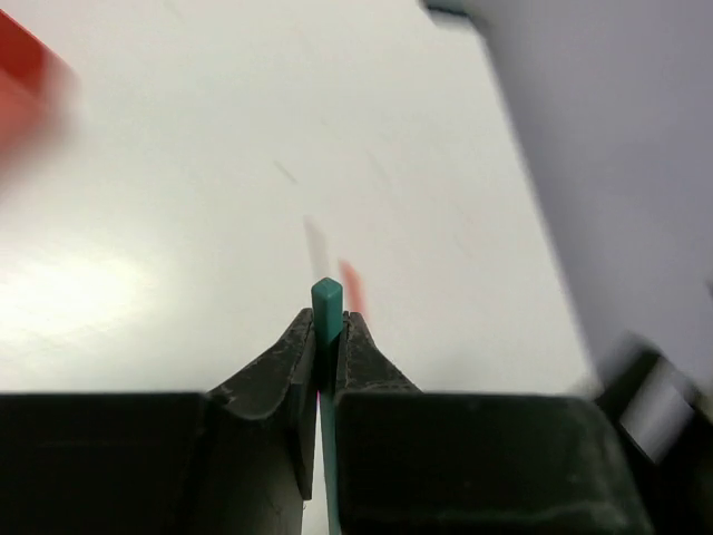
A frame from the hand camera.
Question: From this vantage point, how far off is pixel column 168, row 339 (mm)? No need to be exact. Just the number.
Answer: 297

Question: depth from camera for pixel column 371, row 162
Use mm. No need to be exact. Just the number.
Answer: 436

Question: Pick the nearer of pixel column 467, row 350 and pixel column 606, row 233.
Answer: pixel column 467, row 350

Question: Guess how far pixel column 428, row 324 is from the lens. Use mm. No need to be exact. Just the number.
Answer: 441

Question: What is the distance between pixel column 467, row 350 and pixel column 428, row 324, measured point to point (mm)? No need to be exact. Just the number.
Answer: 62

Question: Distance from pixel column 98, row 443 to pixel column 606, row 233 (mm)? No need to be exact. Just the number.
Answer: 694

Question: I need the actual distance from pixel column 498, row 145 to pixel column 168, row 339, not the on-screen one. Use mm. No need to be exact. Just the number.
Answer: 474

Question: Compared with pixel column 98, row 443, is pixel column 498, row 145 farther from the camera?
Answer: Yes

